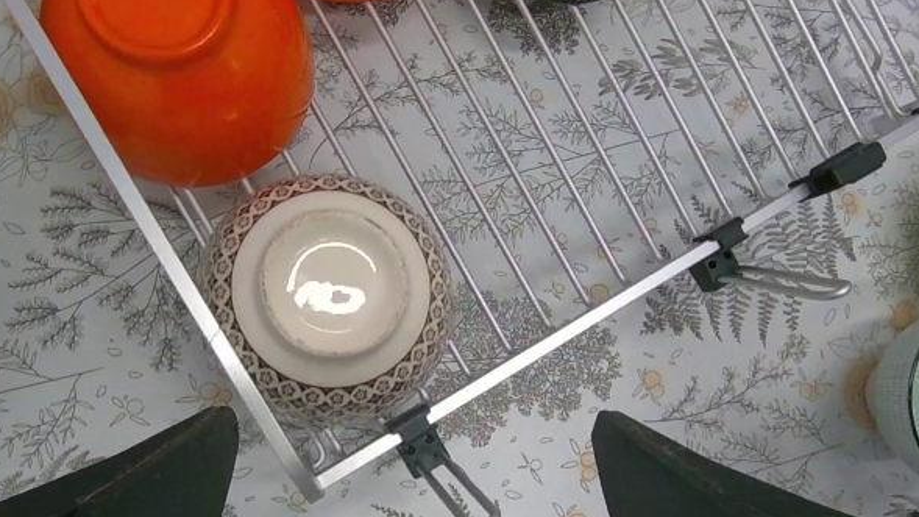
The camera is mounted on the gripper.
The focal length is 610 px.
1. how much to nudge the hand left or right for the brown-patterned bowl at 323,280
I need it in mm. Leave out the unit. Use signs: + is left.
33
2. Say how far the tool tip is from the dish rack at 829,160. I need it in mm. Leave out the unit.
268
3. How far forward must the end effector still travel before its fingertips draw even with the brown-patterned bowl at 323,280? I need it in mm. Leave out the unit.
77
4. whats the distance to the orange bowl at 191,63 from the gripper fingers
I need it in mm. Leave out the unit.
164
